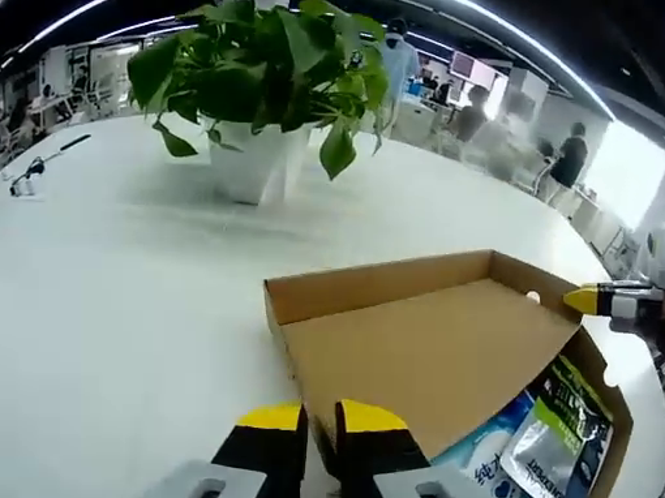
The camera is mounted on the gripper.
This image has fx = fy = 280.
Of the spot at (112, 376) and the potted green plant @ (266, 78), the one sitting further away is the potted green plant @ (266, 78).
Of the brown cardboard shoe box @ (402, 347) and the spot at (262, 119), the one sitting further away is the spot at (262, 119).
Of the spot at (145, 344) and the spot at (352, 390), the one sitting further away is the spot at (145, 344).
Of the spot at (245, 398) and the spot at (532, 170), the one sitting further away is the spot at (532, 170).
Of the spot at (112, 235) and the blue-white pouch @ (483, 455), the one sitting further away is the spot at (112, 235).
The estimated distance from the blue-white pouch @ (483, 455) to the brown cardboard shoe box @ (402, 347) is 10.9 cm.
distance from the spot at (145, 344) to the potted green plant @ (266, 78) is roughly 26.9 cm
